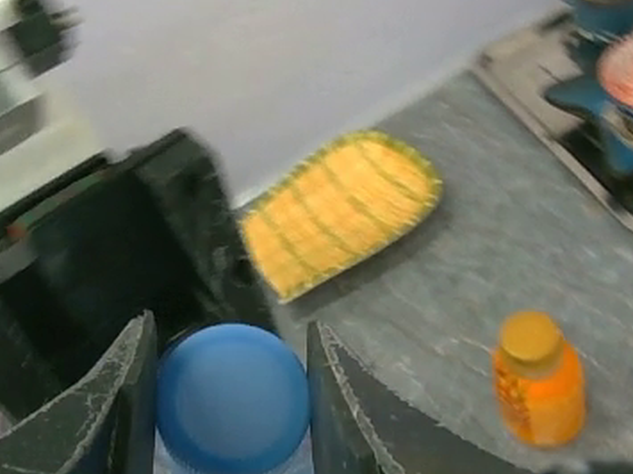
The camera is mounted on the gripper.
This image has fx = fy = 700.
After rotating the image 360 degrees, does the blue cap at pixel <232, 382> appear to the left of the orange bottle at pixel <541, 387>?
Yes.

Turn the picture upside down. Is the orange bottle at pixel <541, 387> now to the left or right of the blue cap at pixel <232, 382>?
Left.

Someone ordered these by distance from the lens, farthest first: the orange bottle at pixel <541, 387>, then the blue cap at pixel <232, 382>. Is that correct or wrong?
Correct.

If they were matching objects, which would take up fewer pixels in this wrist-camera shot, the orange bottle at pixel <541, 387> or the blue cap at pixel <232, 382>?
The orange bottle.

